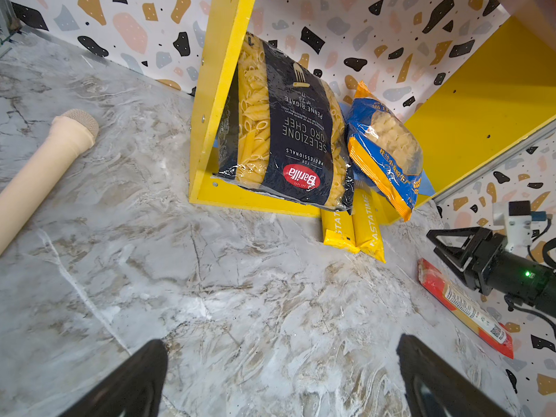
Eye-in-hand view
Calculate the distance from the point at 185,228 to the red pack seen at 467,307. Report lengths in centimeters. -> I get 65.4 centimeters.
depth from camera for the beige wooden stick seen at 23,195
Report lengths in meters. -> About 0.286 meters.
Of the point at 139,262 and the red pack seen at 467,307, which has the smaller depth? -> It's the point at 139,262.
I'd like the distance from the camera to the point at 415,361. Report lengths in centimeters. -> Approximately 7.9 centimeters.
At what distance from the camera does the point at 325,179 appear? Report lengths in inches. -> 12.7 inches from the camera.
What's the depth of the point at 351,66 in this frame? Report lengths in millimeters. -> 528 millimeters from the camera.
